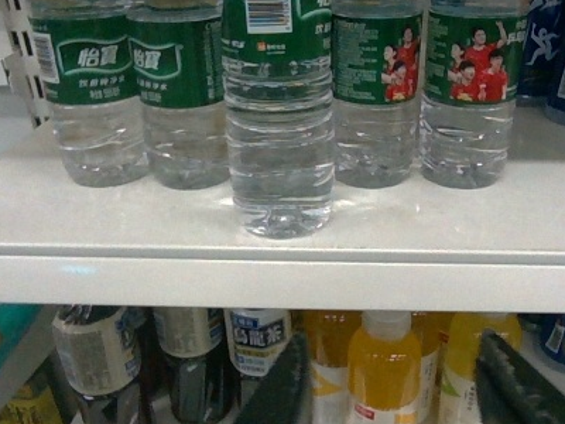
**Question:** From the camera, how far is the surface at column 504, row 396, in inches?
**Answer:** 3.2

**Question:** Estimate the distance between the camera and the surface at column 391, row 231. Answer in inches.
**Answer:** 13.7

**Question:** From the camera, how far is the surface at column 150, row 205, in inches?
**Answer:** 15.5

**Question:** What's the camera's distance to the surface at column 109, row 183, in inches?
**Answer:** 16.6

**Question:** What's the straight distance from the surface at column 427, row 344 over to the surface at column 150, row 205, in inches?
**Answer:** 11.0

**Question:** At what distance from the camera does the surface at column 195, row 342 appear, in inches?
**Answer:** 21.3

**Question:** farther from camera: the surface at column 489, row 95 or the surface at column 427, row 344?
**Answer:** surface at column 427, row 344

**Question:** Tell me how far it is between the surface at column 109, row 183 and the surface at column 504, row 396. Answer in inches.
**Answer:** 14.9

